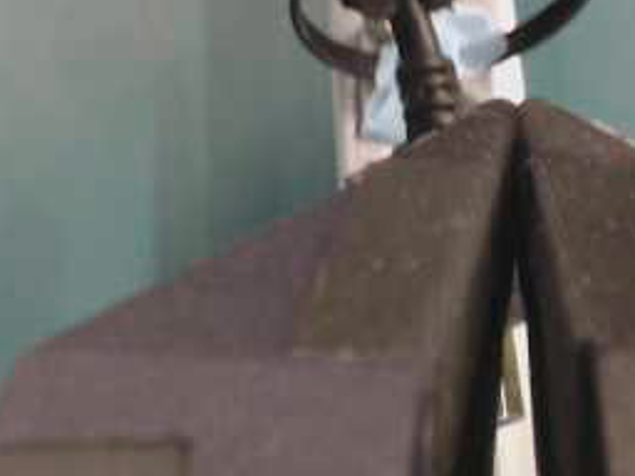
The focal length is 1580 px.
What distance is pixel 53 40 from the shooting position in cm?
27.6

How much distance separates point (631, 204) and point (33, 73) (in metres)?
0.182

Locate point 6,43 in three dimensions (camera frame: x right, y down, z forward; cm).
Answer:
(-5.4, -3.4, 27.6)

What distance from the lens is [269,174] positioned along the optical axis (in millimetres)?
266

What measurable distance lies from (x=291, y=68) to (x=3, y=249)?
57mm

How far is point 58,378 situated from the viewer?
81 millimetres

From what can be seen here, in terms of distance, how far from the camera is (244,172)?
0.267 metres

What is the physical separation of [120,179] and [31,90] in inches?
0.91

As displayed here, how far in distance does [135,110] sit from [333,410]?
0.199 meters

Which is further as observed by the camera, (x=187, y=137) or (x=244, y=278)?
(x=187, y=137)

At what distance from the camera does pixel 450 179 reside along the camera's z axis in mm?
118

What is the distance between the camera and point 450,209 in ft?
0.362

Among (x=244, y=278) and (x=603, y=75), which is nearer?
(x=244, y=278)

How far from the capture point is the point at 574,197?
11.3 cm

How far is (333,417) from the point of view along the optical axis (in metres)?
0.076

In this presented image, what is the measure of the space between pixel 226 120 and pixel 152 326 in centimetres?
18.4

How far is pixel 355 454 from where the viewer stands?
7.4 cm

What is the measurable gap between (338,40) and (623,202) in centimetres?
14.0

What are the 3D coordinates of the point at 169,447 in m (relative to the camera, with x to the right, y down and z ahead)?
(-0.007, 0.010, 0.075)

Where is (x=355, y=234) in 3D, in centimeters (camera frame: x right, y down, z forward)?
(0.3, 0.0, 10.4)
